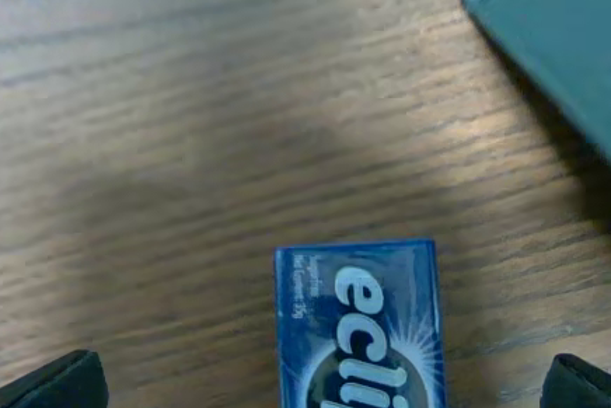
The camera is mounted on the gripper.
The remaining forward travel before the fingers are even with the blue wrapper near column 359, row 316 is 1.2 cm.
